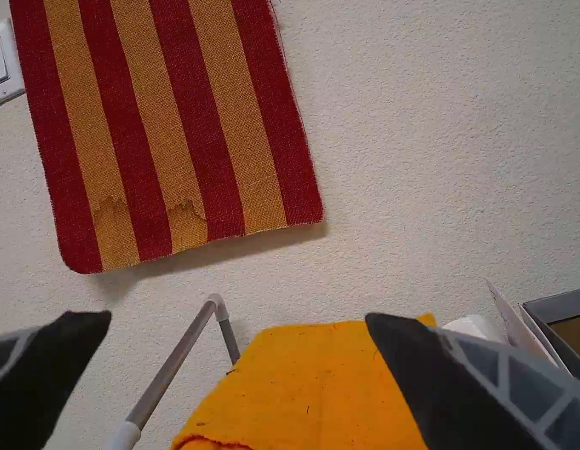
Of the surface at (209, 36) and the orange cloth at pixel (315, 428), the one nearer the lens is the orange cloth at pixel (315, 428).
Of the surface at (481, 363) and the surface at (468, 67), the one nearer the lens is the surface at (481, 363).
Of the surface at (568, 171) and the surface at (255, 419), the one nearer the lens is the surface at (255, 419).
